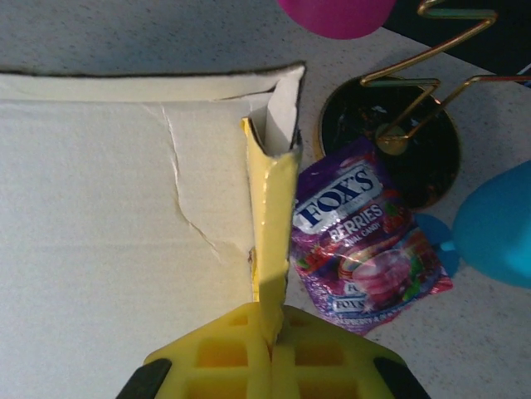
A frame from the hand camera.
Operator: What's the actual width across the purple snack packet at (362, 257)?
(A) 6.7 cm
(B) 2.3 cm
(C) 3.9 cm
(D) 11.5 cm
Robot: D
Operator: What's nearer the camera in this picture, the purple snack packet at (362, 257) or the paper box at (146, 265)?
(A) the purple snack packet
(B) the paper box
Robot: B
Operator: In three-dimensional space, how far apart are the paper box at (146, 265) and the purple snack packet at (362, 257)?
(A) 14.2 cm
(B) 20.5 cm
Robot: B
